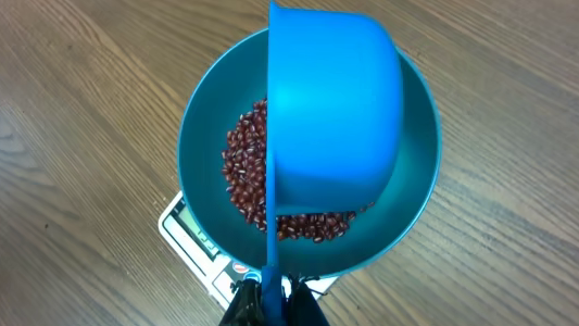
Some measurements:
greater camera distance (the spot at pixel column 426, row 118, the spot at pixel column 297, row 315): the spot at pixel column 426, row 118
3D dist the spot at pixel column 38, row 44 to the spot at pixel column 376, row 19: 0.401 metres
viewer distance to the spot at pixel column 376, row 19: 0.337 metres
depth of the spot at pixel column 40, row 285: 0.360 metres
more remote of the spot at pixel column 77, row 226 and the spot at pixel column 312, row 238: the spot at pixel column 77, row 226
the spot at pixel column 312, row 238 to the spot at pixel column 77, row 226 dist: 0.259 metres
